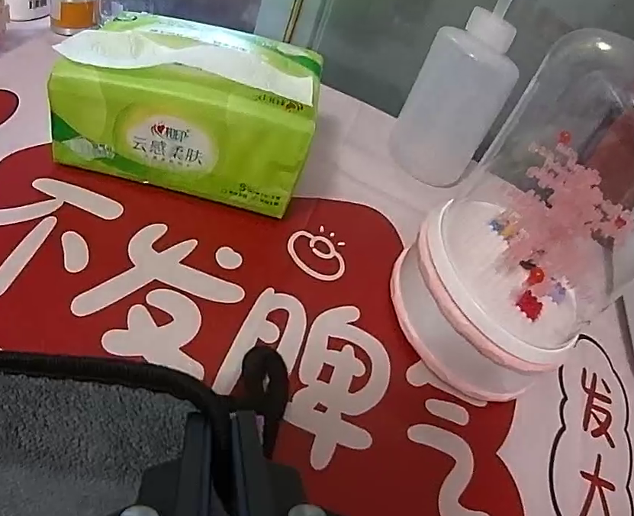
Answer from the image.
point <264, 210> distance from lens = 0.243 m.
nearer item, point <284, 456> vs point <551, 322> = Point <284, 456>.
relative depth point <242, 289> wrt point <119, 481> = 0.090 m.
